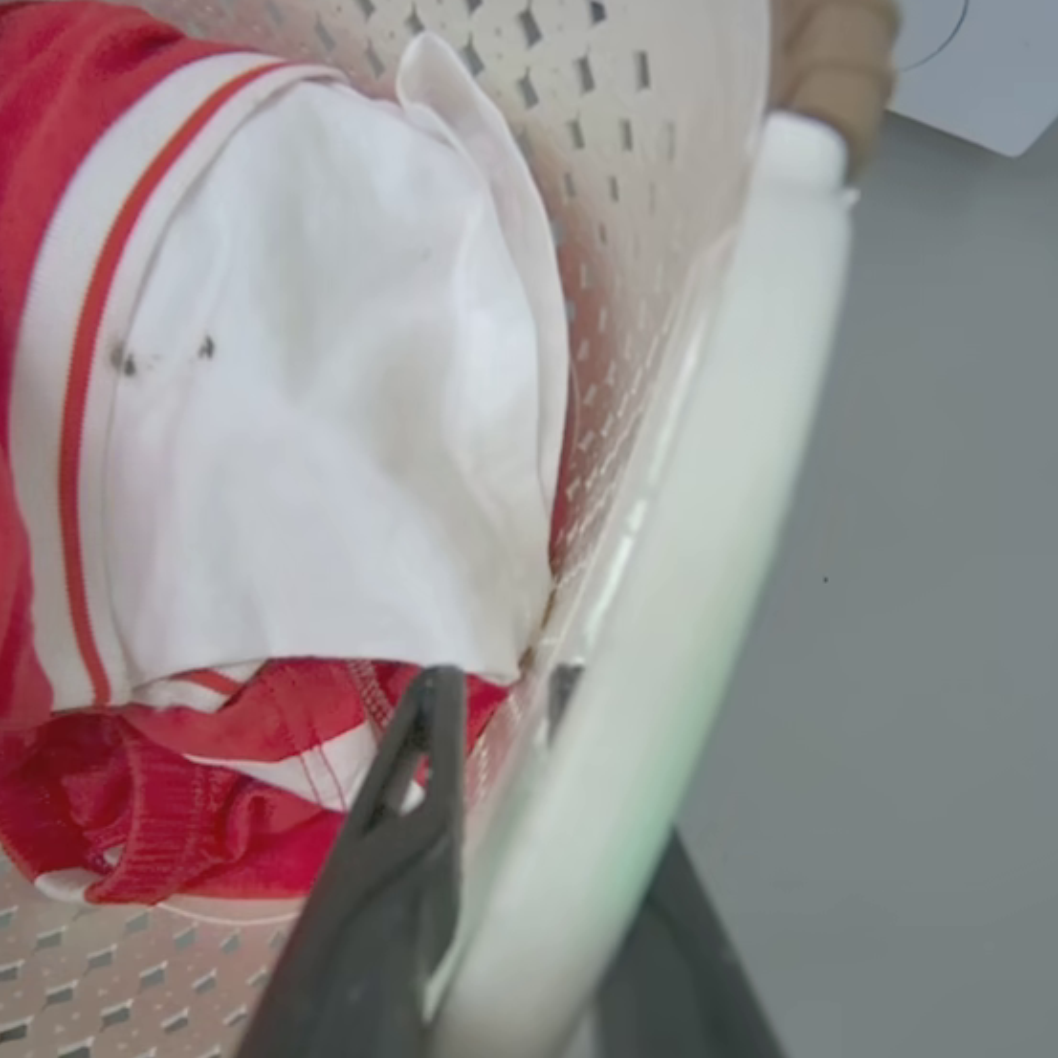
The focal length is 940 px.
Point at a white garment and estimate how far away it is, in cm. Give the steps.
Position in the image: (328, 460)
Edges: (325, 656), (328, 84)
Apparent size = √((328 − 325)² + (656 − 84)²) = 572 px
Physical size ≈ 12.0 cm
Distance = focal length × physical size / apparent size = 940 × 12.0 / 572 = 19.7 cm
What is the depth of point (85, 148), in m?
0.19
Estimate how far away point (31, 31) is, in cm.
19.8
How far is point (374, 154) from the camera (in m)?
0.20
